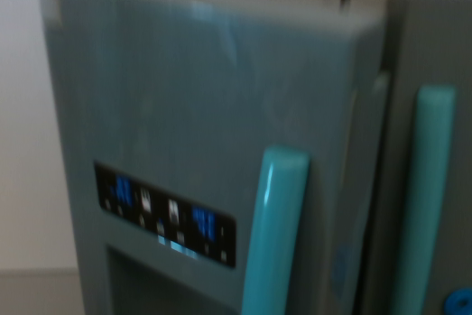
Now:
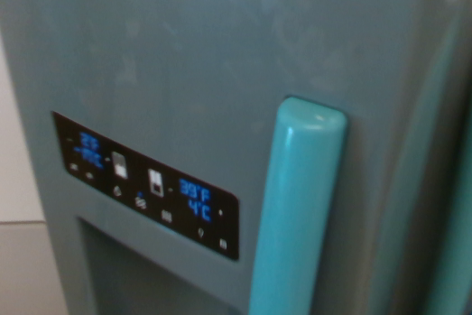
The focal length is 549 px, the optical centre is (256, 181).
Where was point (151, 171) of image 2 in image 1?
[170, 202]
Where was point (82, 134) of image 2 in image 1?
[117, 177]
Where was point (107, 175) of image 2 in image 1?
[135, 208]
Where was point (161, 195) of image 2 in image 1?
[176, 221]
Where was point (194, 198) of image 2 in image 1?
[202, 221]
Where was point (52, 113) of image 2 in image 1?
[94, 161]
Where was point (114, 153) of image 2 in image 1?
[141, 189]
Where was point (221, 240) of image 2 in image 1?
[222, 253]
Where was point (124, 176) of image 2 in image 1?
[148, 207]
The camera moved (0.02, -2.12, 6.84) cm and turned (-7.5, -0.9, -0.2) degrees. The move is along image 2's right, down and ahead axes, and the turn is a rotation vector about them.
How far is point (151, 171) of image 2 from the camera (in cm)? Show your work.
Same point in image 1: (170, 202)
Lens distortion: small
Without the rotation = (170, 202) rotated by (7.5, 0.9, 0.2) degrees = (179, 130)
Shift in y = 130 - 171 = -41 px
Pixels from centre = 130 - 181 = -51 px
Depth = (focal length * move down - pixels from centre * move ahead) / shift = (549 * (-2.12) - (-51) * 6.84) / (-41) = (-1163.88 - (-348.84)) / (-41) = -815.04 / (-41) = 19.9 cm
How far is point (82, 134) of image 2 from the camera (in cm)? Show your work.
Same point in image 1: (117, 177)
Lens distortion: small
Without the rotation = (117, 177) rotated by (7.5, 0.9, 0.2) degrees = (125, 104)
Shift in x = 125 - 82 = 43 px
Pixels from centre = 125 - 256 = -131 px
Depth = (focal length * move right - pixels from centre * move ahead) / shift = (549 * 0.02 - (-131) * 6.84) / 43 = (10.98 - (-896.04)) / 43 = 907.02 / 43 = 21.1 cm
